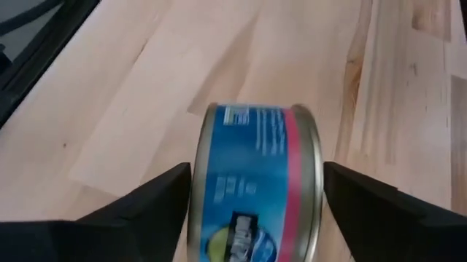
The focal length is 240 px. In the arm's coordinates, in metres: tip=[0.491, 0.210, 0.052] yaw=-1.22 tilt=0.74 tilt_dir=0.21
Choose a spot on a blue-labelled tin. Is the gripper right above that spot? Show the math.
Blue-labelled tin: pixel (257, 178)
Going straight down, the gripper lands at: (261, 171)
Gap right in the image ≈ -0.007 m
Gap up in the image ≈ -0.008 m
Image right, in the arm's axes = (cos(yaw), sin(yaw)) = (cos(-1.22), sin(-1.22)) = (0.344, -0.939)
Image up, in the arm's axes = (-sin(yaw), cos(yaw)) = (0.939, 0.344)
Move = gap right × image right + gap up × image up = -0.007 × (0.344, -0.939) + (-0.008) × (0.939, 0.344) = (-0.010, 0.004) m
Goal = tip + move = (0.491, 0.210) + (-0.010, 0.004) = (0.481, 0.214) m
Length of the move = √((-0.010)² + 0.004²) = 0.011 m
Lined up (within 0.02 m)? 0.011 < 0.02, so yes
